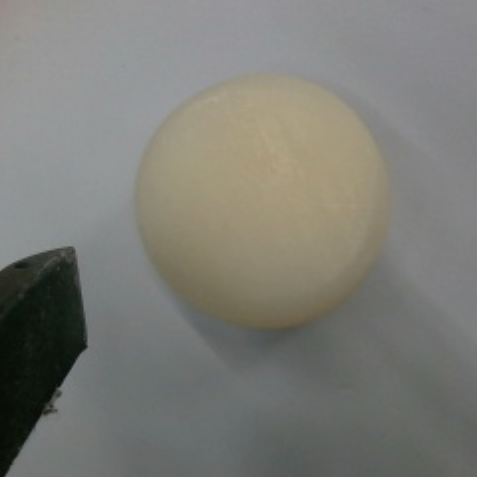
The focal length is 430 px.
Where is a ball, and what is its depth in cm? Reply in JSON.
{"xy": [263, 197], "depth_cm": 9.9}
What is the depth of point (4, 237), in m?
0.14
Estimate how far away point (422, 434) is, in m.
0.12
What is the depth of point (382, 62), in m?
0.14
